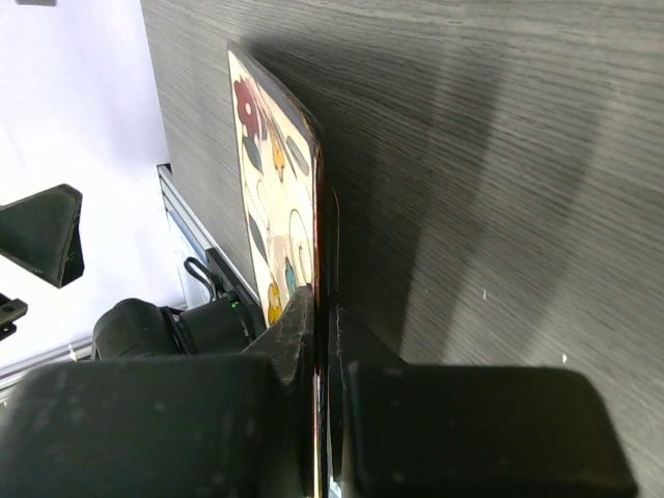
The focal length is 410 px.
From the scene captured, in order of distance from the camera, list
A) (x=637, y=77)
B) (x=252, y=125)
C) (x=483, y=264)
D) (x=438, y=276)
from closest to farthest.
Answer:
(x=637, y=77) < (x=483, y=264) < (x=438, y=276) < (x=252, y=125)

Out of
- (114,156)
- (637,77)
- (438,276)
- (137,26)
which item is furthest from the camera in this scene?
(114,156)

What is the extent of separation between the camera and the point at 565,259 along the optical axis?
0.417 feet

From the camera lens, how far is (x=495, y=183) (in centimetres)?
13.9

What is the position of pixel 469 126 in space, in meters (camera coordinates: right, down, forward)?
(0.047, -0.043, 0.141)

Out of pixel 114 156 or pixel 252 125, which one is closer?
pixel 252 125

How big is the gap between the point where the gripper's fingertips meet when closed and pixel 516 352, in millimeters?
76

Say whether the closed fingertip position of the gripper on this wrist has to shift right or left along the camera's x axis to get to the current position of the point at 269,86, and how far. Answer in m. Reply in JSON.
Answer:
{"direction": "left", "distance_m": 0.026}

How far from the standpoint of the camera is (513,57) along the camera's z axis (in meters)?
0.121

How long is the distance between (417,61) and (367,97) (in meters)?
0.033

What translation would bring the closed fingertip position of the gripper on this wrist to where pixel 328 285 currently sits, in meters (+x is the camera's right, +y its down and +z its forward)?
(0.001, -0.007, -0.025)

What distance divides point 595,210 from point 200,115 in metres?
0.346

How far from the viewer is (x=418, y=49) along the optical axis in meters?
0.149

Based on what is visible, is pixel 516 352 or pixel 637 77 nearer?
pixel 637 77

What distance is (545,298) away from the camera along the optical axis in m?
0.137

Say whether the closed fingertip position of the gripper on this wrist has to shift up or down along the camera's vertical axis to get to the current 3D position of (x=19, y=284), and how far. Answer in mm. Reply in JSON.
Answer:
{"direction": "down", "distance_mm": 34}

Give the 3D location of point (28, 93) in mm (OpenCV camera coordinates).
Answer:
(-358, -181, 471)

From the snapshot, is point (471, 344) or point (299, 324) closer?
point (299, 324)

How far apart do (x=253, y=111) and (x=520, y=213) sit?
0.151 meters

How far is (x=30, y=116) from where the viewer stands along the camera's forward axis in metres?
0.484

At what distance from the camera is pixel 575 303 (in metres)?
0.129

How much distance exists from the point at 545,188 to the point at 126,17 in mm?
539

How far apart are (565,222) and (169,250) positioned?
0.672m

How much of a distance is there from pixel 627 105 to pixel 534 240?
0.047 metres

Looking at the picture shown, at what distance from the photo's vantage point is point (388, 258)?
20.3 cm

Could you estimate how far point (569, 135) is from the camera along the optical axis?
0.115m

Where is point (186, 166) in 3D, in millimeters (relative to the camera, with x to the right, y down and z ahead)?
(-172, -96, 474)
